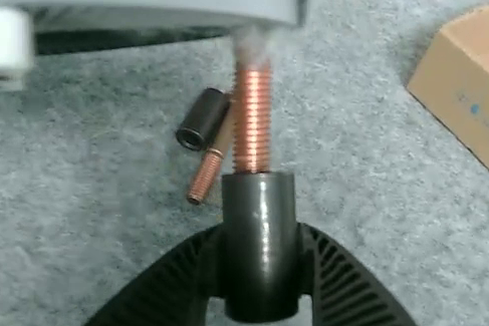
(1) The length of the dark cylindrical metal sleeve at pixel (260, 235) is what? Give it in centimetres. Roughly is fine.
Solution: 4 cm
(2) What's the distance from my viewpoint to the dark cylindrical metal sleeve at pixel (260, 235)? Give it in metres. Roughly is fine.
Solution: 0.11 m
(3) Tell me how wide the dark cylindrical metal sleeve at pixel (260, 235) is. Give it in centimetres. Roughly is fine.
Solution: 2 cm
